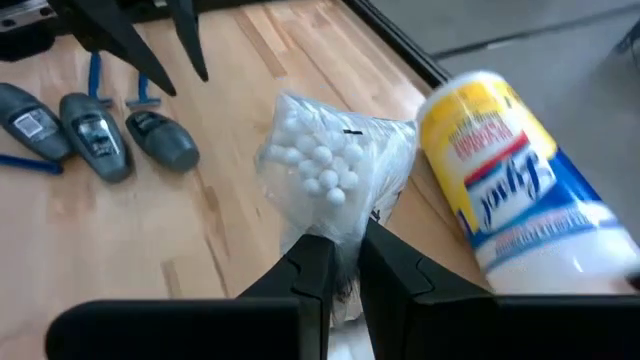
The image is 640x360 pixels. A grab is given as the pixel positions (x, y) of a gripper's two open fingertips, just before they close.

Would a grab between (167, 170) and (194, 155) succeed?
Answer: No

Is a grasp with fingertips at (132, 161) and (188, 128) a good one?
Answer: Yes

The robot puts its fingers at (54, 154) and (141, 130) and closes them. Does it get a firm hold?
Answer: No

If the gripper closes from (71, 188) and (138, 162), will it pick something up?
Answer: No

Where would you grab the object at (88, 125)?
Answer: [[67, 146], [125, 126]]

